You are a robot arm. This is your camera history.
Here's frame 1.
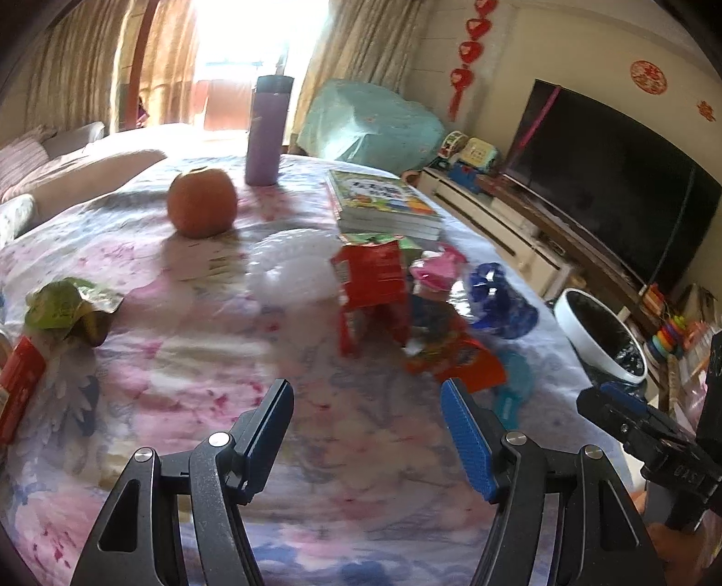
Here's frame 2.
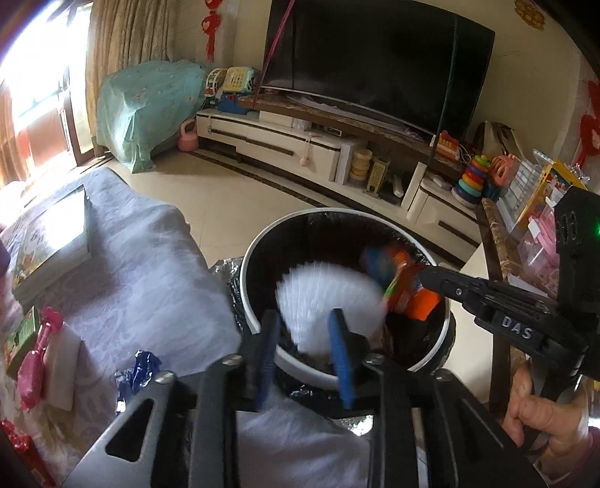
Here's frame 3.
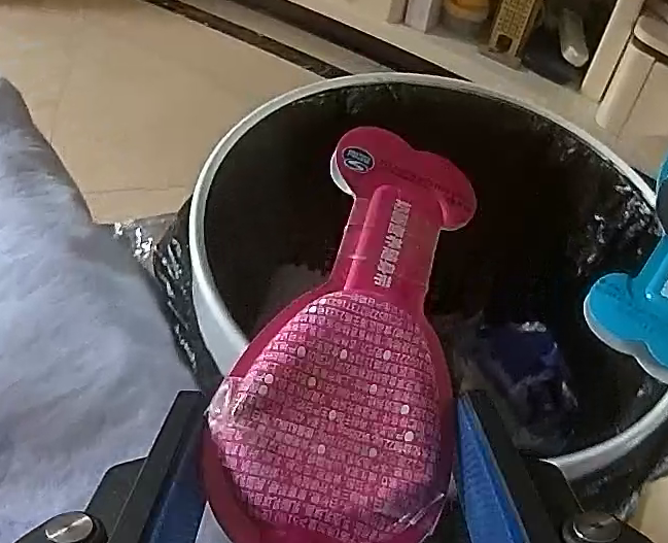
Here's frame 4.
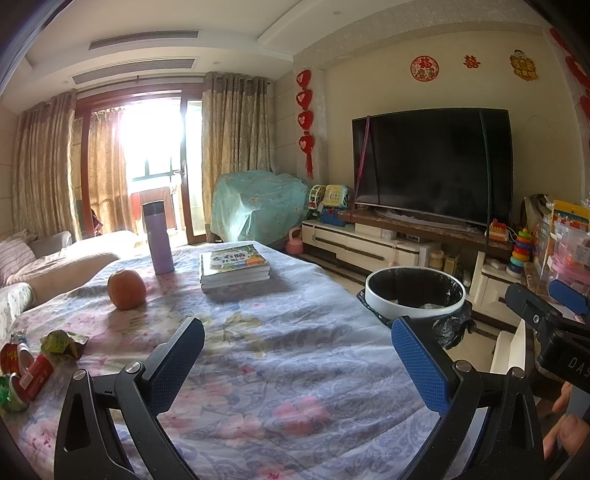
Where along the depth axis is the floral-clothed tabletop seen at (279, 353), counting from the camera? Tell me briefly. About 23.3 cm.
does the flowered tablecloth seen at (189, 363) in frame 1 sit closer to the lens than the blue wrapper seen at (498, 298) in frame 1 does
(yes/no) Yes
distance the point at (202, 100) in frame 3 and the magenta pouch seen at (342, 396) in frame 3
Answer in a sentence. I get 116.7 cm.
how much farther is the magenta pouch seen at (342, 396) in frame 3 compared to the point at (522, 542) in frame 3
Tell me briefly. Roughly 3.4 cm.
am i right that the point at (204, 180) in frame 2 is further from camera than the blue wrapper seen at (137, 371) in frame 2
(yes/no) Yes
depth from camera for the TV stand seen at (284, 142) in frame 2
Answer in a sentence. That's 109.0 cm.
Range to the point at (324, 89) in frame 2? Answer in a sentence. I'd estimate 99.7 cm.
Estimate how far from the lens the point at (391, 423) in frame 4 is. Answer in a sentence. Its depth is about 12.6 cm.
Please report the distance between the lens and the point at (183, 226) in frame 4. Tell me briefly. Around 236.0 cm.
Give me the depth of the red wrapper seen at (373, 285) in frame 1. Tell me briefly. Somewhere near 21.2 cm.
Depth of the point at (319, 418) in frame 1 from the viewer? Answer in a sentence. That's 18.9 cm.
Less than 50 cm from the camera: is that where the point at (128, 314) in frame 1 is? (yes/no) Yes
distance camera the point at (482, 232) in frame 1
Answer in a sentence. It's roughly 144.8 cm from the lens.
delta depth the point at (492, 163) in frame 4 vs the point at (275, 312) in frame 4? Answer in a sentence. That's about 56.0 cm.
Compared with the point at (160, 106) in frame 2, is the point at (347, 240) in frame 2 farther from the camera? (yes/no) No
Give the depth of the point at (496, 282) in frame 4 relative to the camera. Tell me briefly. Roughly 87.8 cm.
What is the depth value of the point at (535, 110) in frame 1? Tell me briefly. Looks like 117.2 cm.
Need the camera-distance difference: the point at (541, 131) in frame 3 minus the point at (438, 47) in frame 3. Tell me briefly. Close to -82.1 cm.
